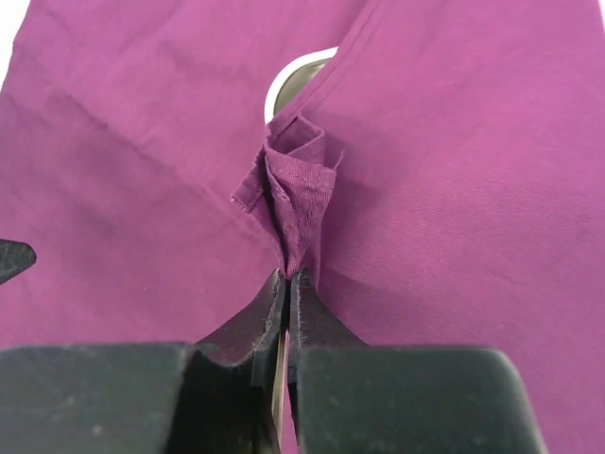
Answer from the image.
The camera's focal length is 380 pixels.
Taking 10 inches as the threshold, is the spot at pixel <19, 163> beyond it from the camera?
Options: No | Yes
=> Yes
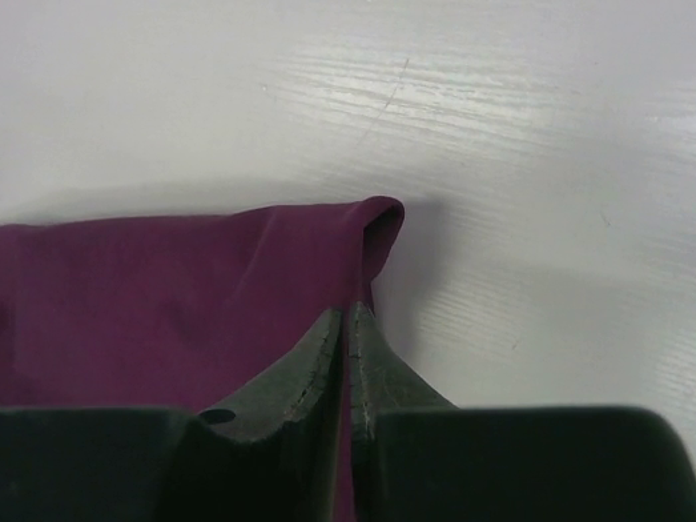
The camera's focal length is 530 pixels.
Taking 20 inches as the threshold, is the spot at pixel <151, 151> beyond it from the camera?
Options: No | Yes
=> No
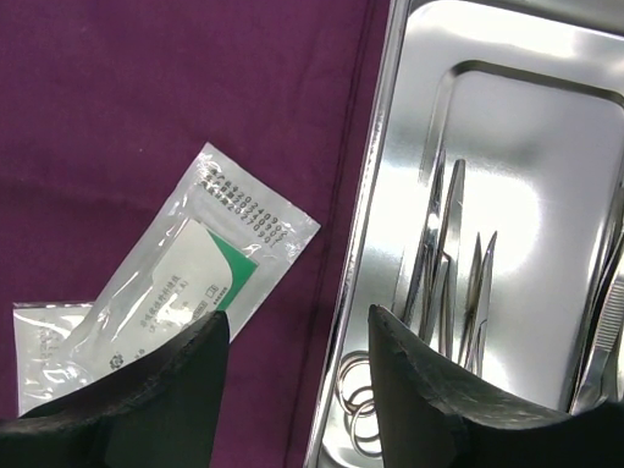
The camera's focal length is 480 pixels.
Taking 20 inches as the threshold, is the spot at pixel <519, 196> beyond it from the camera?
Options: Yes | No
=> No
